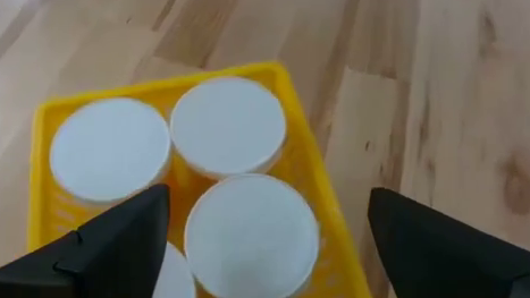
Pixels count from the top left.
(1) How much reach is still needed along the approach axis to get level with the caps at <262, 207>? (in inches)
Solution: About 0.5 in along the axis.
